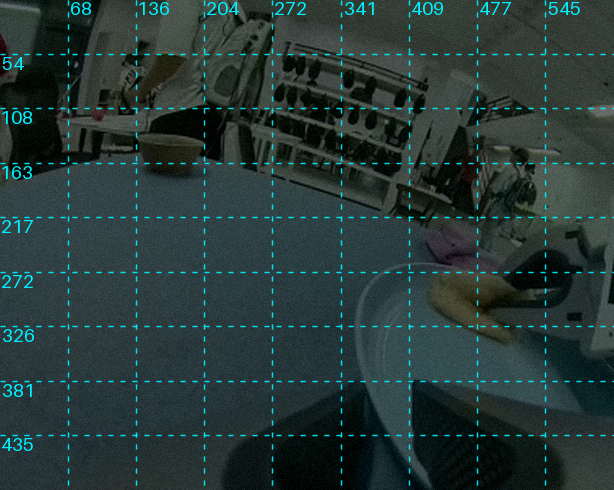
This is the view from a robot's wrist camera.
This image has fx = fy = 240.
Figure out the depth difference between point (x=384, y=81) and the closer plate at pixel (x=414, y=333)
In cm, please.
251cm
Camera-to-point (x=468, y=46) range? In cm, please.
238cm
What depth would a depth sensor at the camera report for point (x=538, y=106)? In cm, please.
234cm
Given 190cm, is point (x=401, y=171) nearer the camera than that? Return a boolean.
false
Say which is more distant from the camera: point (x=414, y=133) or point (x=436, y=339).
point (x=414, y=133)
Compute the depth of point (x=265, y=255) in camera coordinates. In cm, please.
25cm
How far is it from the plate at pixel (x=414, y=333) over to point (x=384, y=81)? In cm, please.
339cm
